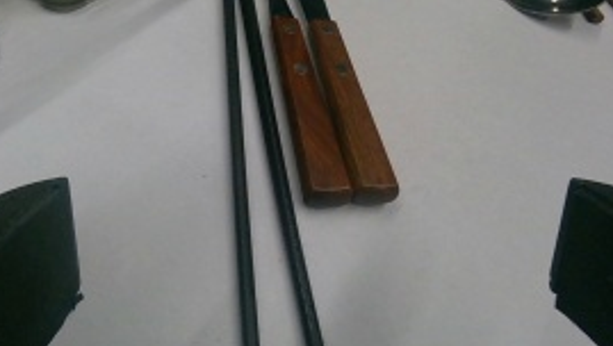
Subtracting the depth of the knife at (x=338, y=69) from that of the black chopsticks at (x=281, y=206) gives -3.7 centimeters.
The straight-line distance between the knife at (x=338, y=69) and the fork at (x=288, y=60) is 2.1 centimeters.
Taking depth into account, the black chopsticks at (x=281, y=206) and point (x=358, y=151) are 3.4 centimeters apart.
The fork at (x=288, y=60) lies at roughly 20.2 centimeters from the camera.
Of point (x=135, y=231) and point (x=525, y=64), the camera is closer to point (x=135, y=231).
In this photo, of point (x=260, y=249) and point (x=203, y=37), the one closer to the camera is point (x=260, y=249).
